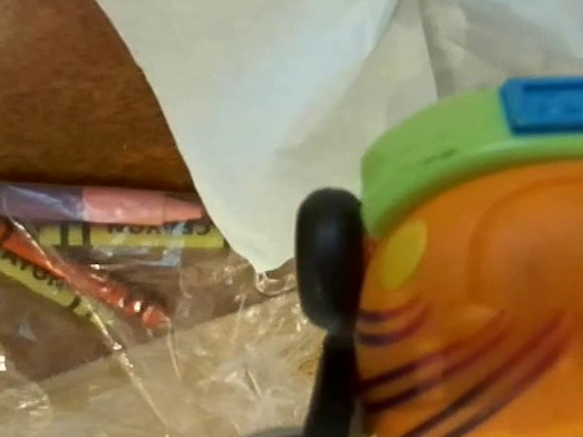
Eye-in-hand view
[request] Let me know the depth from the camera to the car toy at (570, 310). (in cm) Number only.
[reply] 12
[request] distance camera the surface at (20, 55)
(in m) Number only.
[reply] 0.25
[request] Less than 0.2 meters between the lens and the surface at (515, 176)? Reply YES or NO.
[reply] YES
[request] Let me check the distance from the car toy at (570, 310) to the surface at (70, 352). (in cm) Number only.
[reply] 21
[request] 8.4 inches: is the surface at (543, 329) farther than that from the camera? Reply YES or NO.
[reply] NO
